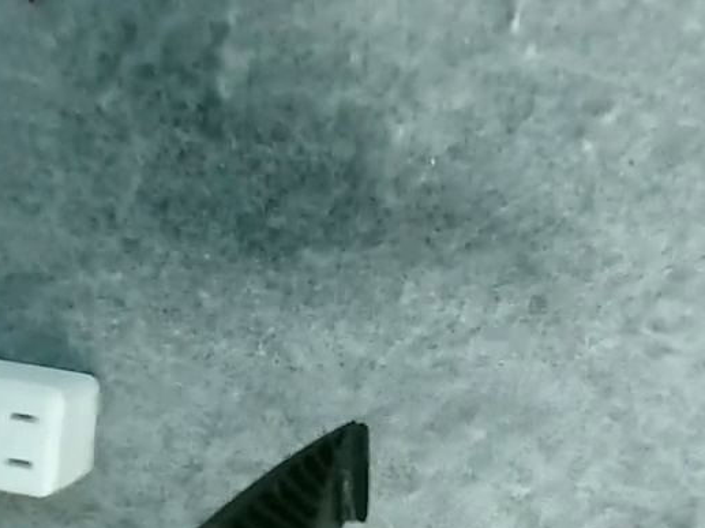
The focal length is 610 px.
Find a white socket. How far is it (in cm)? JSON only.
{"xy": [26, 434], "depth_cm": 15.2}
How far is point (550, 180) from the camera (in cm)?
16.2
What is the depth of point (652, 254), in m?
0.17
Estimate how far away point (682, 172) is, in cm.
16.3
